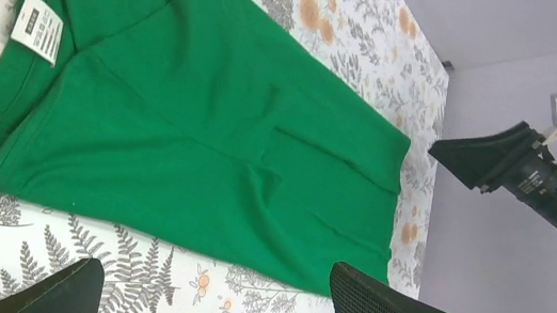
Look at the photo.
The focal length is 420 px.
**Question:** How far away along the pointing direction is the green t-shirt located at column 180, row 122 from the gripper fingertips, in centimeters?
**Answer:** Roughly 19.7 cm

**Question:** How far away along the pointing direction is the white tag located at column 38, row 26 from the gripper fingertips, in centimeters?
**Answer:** Roughly 17.6 cm

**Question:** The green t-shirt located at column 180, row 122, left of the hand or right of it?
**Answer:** Left

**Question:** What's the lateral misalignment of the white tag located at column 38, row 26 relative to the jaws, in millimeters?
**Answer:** Left 111 mm

